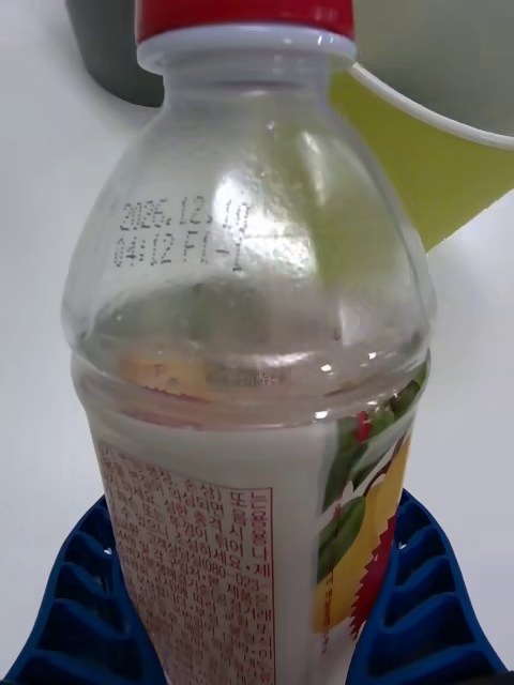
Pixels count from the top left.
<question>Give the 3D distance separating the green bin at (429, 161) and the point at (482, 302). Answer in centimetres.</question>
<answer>Approx. 28.4 cm</answer>
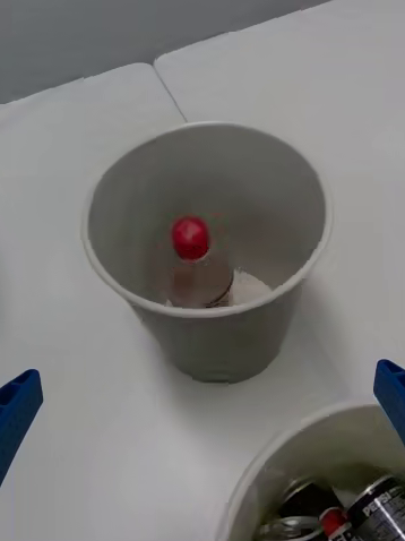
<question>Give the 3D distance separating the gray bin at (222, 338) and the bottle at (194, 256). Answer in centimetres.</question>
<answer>Approx. 7.1 cm</answer>
